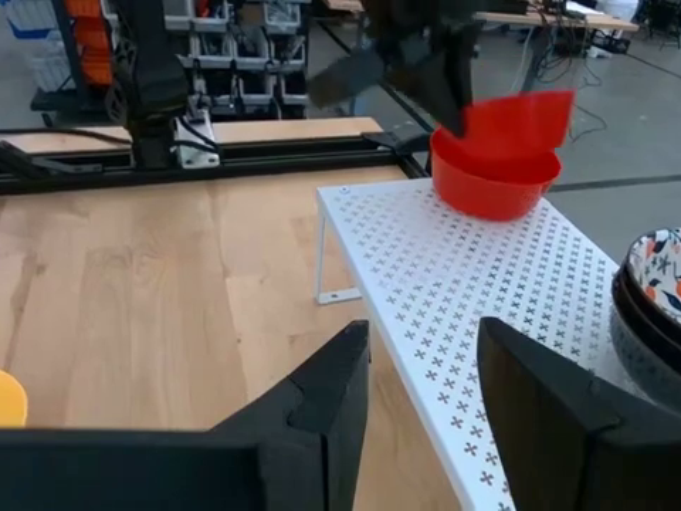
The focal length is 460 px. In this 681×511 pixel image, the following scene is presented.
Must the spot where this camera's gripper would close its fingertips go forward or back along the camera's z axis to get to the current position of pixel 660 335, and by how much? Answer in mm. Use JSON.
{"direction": "forward", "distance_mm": 107}

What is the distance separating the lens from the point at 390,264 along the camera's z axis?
346mm

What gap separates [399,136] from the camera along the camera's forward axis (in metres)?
0.775

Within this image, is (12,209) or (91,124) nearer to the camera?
(12,209)

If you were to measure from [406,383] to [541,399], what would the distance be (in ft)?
0.686

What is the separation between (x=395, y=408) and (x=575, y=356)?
17.0cm

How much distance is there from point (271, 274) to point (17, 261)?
10.50 inches

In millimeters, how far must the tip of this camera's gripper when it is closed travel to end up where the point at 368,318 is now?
380

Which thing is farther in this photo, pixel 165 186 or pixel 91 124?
pixel 91 124

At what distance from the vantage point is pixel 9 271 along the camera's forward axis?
1.642ft

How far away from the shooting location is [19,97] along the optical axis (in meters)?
2.572

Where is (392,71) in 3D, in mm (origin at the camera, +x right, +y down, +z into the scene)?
(36, -128, 318)

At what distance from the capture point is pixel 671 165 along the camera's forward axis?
9.115 feet

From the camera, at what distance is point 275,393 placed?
70mm

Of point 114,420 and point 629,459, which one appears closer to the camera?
point 629,459

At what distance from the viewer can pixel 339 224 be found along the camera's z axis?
0.379 metres

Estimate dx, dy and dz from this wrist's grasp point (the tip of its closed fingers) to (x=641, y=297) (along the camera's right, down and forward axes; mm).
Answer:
(136, 2, 116)

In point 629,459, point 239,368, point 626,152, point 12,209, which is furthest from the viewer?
point 626,152

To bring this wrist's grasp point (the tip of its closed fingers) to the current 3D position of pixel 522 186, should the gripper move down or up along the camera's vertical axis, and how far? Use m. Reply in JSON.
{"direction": "up", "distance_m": 0.075}

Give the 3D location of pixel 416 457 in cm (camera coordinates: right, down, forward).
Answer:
(6.2, 16.5, 36.8)

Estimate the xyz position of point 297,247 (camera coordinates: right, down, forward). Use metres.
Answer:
(-0.051, -0.009, 0.569)

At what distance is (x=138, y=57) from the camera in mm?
533

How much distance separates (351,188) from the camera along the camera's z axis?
424 mm

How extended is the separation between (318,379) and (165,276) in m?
0.478

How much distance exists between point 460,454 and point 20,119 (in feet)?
9.188

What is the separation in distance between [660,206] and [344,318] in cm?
256.0

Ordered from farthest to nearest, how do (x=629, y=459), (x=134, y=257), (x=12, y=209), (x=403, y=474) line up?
(x=12, y=209) > (x=134, y=257) > (x=403, y=474) > (x=629, y=459)
